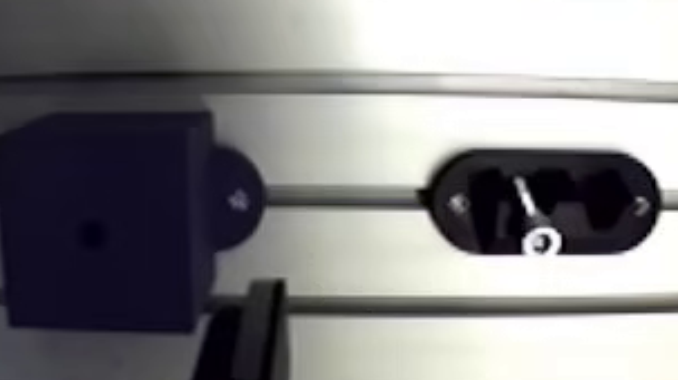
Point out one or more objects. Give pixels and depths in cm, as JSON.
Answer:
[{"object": "dark blue block", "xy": [101, 217], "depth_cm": 30.4}, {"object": "black oval holder", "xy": [549, 202], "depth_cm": 34.2}, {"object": "slotted table", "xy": [567, 14], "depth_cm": 35.7}]

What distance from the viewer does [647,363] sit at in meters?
0.390

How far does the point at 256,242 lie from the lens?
379mm

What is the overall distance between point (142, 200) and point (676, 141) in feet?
0.768

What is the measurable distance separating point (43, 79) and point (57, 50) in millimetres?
16

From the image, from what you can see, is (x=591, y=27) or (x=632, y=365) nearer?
(x=591, y=27)

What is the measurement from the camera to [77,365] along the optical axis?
39.0 centimetres

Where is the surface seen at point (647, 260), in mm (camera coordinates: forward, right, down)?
(380, 143, 33)

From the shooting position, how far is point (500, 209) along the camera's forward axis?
1.153ft

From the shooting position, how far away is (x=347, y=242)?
14.87 inches

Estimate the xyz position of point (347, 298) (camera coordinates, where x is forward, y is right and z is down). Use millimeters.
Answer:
(390, 4, 49)

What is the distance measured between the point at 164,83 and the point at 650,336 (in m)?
0.253

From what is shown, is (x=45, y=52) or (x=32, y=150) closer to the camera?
(x=32, y=150)

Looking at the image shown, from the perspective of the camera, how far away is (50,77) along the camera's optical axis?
366 millimetres

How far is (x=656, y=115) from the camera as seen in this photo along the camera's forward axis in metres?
0.366

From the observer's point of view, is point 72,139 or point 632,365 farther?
point 632,365

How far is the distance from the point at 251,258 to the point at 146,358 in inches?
2.80

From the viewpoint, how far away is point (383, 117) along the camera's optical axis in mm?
366
